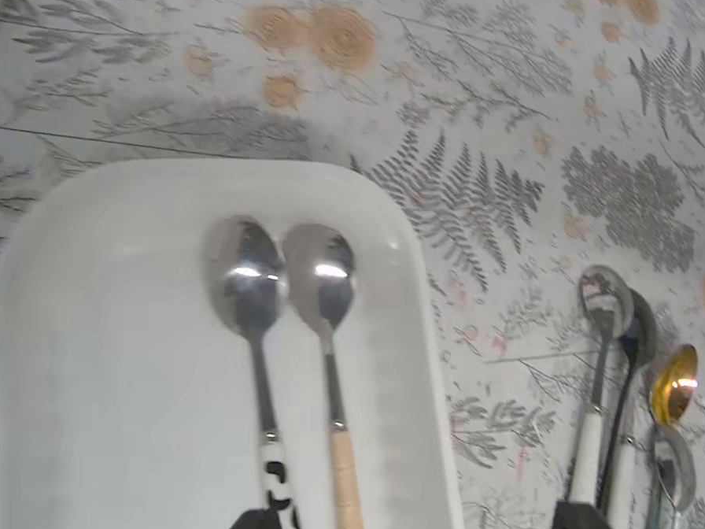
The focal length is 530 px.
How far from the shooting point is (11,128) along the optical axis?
264 millimetres

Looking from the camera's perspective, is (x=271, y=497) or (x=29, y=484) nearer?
(x=29, y=484)

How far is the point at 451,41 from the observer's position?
353 millimetres

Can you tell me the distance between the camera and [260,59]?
308 mm

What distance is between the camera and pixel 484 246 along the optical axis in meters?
0.331

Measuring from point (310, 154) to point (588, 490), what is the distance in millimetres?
246

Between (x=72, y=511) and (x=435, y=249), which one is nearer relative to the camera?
(x=72, y=511)

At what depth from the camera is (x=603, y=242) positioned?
36.2cm

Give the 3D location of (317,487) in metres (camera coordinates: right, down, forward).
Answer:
(-0.015, 0.101, 0.271)

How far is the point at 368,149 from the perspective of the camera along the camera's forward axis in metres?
0.318

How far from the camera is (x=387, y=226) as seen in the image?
248mm

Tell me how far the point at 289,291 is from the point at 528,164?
0.187 metres

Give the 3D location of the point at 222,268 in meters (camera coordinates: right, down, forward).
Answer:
(-0.061, 0.001, 0.267)

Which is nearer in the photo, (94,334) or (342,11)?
(94,334)

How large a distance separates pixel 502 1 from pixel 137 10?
24.7cm

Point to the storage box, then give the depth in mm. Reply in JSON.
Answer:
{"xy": [119, 406], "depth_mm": 253}

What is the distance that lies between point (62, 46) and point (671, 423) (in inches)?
16.49

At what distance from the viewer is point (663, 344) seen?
1.186 ft
